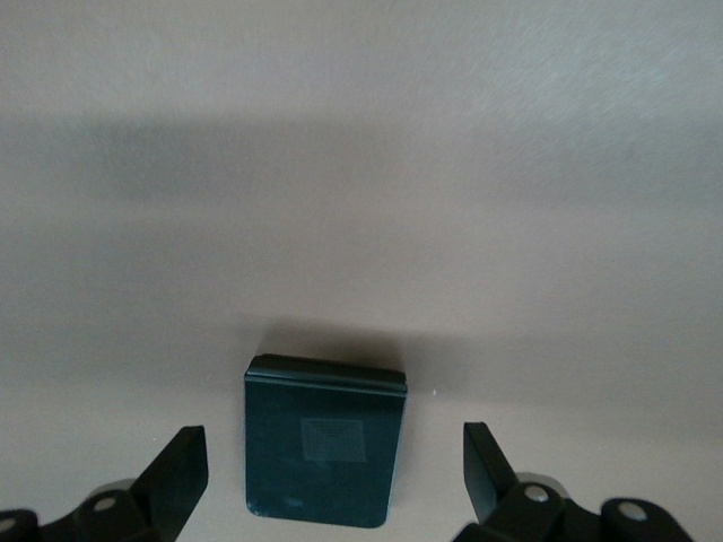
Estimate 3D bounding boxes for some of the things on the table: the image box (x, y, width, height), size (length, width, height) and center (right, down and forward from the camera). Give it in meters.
dark teal box: [245, 355, 162, 172], [0.082, 0.068, 0.017], [-0.018, 0.080, 0.203] m

